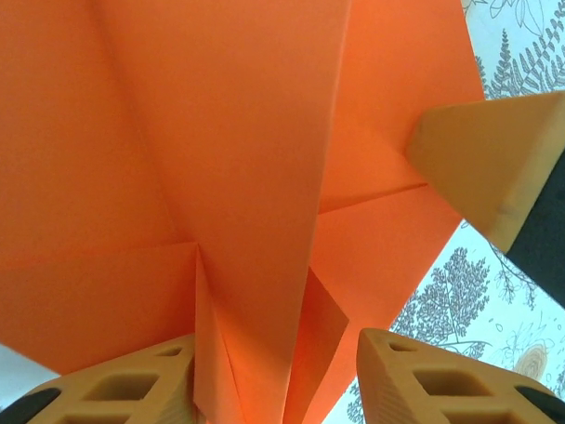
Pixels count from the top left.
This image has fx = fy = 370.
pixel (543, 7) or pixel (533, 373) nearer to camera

Pixel (543, 7).

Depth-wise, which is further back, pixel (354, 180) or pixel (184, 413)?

Pixel (354, 180).

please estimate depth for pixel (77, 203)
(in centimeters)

7.4 cm.

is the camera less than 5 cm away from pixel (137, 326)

No.

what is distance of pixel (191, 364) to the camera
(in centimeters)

7.6 cm.

